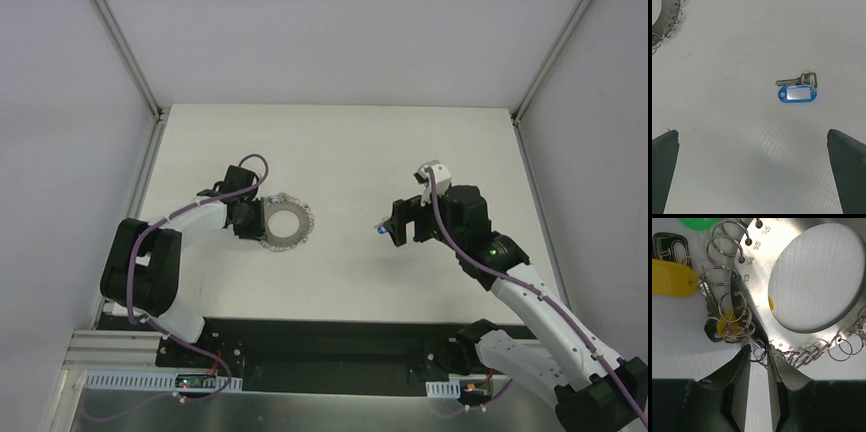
* **forward distance from fingertips along the gripper's pointing direction to the blue-tagged key at column 797, row 91 (meters):** 0.144
* **the blue-tagged key at column 797, row 91 left or right of hand:** right
